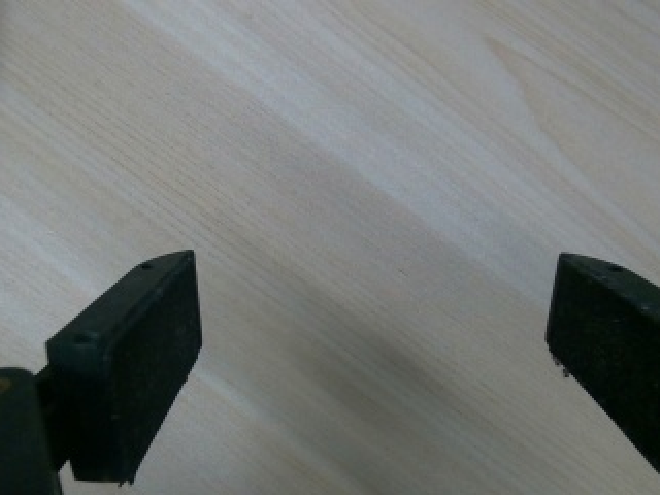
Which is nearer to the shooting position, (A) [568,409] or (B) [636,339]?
(B) [636,339]

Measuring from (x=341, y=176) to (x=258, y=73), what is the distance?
0.045 m

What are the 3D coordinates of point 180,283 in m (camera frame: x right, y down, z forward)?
(-0.028, 0.007, 0.084)

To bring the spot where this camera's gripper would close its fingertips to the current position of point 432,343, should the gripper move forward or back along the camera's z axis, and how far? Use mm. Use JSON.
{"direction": "forward", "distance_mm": 28}

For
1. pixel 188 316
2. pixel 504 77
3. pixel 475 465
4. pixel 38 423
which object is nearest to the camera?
pixel 38 423

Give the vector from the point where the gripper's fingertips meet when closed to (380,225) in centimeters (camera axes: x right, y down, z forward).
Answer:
(0.6, -1.3, 3.3)

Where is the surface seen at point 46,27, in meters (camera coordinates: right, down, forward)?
(-0.094, -0.073, 0.149)

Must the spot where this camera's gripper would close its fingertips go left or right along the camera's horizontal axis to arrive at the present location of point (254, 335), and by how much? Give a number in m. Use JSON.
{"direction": "left", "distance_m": 0.033}

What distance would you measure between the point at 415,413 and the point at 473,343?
0.028 meters

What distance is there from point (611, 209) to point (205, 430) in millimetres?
150

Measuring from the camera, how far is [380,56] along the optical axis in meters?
0.155

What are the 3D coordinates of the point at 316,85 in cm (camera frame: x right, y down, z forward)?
(-0.5, -5.5, 15.2)

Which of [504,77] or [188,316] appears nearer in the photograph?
[188,316]

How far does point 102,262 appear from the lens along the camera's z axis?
13.8cm

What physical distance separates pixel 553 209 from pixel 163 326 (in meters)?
0.129

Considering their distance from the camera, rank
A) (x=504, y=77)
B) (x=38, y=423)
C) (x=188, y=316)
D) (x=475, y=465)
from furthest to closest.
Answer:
(x=504, y=77), (x=475, y=465), (x=188, y=316), (x=38, y=423)

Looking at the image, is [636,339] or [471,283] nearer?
[636,339]

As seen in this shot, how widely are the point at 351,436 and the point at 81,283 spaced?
94 millimetres

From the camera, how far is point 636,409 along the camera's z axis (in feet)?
0.239

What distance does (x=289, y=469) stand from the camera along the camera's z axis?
0.132 meters

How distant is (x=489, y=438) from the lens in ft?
0.448

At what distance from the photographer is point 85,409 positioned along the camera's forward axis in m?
0.063

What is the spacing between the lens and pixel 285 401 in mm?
135

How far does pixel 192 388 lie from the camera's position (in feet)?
0.439

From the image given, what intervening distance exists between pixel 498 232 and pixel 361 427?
0.076m

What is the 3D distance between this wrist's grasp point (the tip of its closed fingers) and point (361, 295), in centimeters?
3.0

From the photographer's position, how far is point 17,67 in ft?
0.479
